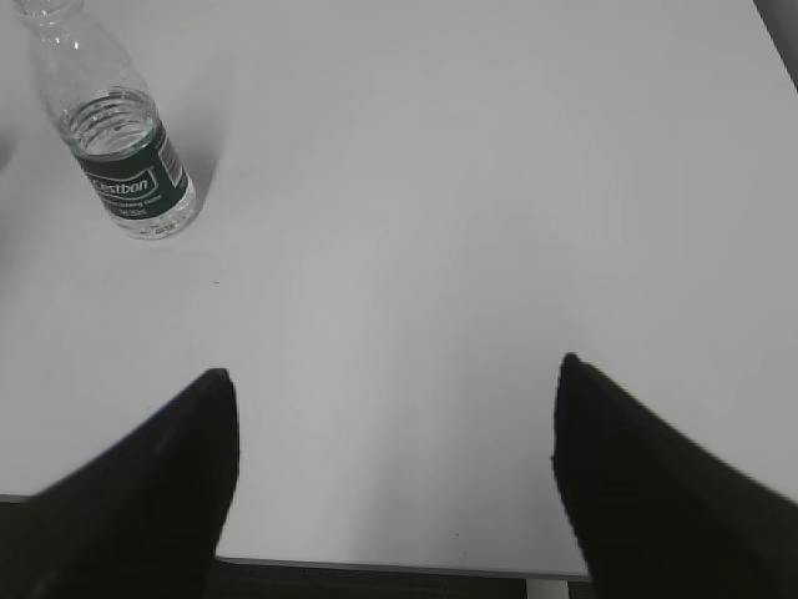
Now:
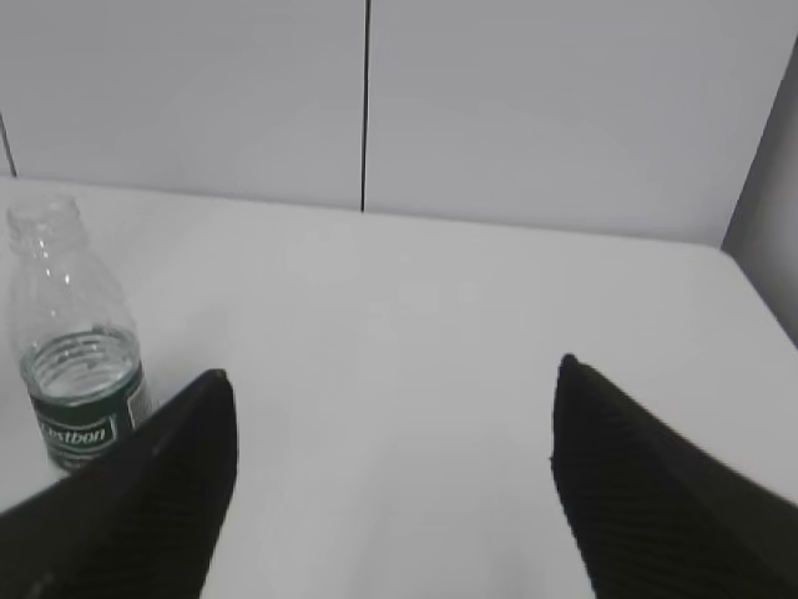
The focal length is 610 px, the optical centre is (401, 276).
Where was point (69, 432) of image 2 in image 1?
[117, 184]
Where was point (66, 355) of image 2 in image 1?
[95, 119]
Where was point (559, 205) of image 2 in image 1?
out of view
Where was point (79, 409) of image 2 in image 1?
[120, 164]
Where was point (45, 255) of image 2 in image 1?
[50, 23]
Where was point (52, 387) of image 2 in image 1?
[91, 147]
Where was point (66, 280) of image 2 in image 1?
[76, 46]
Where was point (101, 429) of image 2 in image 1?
[143, 180]
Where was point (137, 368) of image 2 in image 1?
[158, 125]
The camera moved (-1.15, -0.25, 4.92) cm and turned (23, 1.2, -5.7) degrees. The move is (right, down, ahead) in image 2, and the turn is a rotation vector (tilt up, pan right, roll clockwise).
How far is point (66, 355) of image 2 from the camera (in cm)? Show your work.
Same point in image 1: (95, 119)
Lens distortion: small
With the camera's turn undone = (95, 119) rotated by (-23, -1.2, 5.7) degrees = (93, 337)
Parallax in x = 93 - 66 = 27 px
Pixels from centre = 93 - 401 = -308 px
Depth = (focal length · move right - pixels from centre · move ahead) / parallax = (610 · (-1.15) - (-308) · 4.92) / 27 = (-701.5 - (-1515.36)) / 27 = 813.86 / 27 = 30.1 cm
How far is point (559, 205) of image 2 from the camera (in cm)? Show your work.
Same point in image 1: out of view, so can't triangulate
Depth ≈ 67.0 cm
